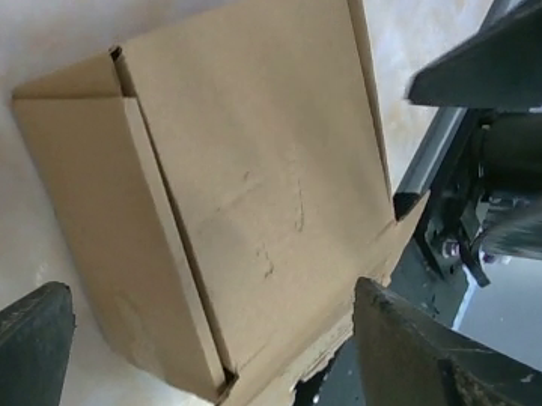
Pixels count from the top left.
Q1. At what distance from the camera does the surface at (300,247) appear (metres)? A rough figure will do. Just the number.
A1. 0.20

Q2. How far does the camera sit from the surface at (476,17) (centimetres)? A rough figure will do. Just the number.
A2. 44

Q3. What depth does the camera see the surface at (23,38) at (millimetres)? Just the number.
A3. 180

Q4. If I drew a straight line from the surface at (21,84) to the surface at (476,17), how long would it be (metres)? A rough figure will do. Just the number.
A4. 0.36

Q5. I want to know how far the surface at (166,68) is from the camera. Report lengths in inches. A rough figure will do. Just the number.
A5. 6

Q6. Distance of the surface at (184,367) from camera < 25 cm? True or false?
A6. true

